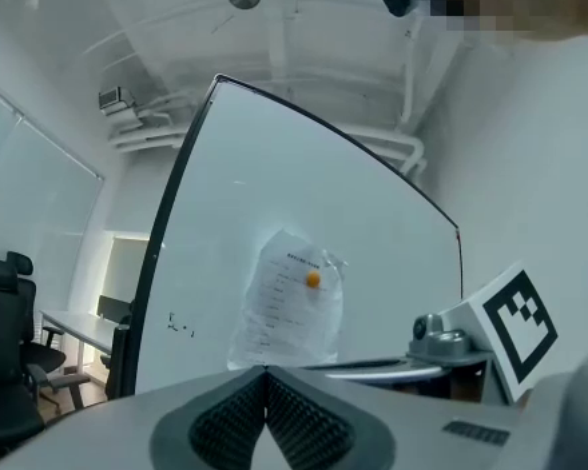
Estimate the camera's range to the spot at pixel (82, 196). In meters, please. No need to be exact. 1.5 metres
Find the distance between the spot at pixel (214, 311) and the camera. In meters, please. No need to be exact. 0.3 metres
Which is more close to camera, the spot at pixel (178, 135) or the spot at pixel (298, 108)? the spot at pixel (298, 108)
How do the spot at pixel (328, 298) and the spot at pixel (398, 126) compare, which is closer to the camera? the spot at pixel (328, 298)
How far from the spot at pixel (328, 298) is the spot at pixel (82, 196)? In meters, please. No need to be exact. 2.7 metres
